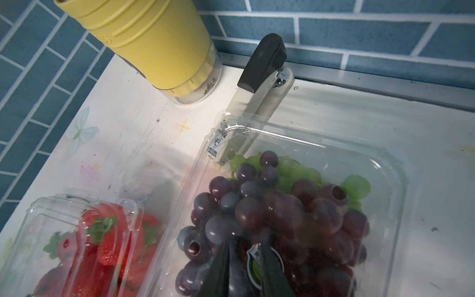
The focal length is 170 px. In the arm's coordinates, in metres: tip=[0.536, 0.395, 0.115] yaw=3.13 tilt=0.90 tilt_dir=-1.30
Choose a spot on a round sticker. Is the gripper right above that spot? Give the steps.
Round sticker: pixel (254, 262)
Where the gripper would land: (243, 248)
Offset right in the picture ≈ 0.006 m
Offset up in the picture ≈ -0.006 m
Picture right, in the arm's axes = (cos(yaw), sin(yaw)) = (cos(3.13), sin(3.13)) = (-1.000, 0.012)
Picture up, in the arm's axes = (-sin(yaw), cos(yaw)) = (-0.012, -1.000)
Move = offset right · picture right + offset up · picture up = 0.006 · (-1.000, 0.012) + (-0.006) · (-0.012, -1.000) = (-0.006, 0.006) m
Target = tip + move = (0.536, 0.395) + (-0.006, 0.006) = (0.530, 0.401) m
Length of the move = √((-0.006)² + 0.006²) = 0.008 m
Lined up (within 0.02 m)? 0.008 < 0.02, so yes
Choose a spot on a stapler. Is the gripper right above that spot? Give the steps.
Stapler: pixel (260, 85)
Where the gripper would land: (243, 248)
Offset right in the picture ≈ 0.007 m
Offset up in the picture ≈ 0.145 m
Picture right, in the arm's axes = (cos(yaw), sin(yaw)) = (cos(3.13), sin(3.13)) = (-1.000, 0.012)
Picture up, in the arm's axes = (-sin(yaw), cos(yaw)) = (-0.012, -1.000)
Move = offset right · picture right + offset up · picture up = 0.007 · (-1.000, 0.012) + 0.145 · (-0.012, -1.000) = (-0.009, -0.145) m
Target = tip + move = (0.536, 0.395) + (-0.009, -0.145) = (0.527, 0.250) m
Length of the move = √((-0.009)² + (-0.145)²) = 0.145 m
Lined up (within 0.02 m)? 0.145 ≥ 0.02, so no
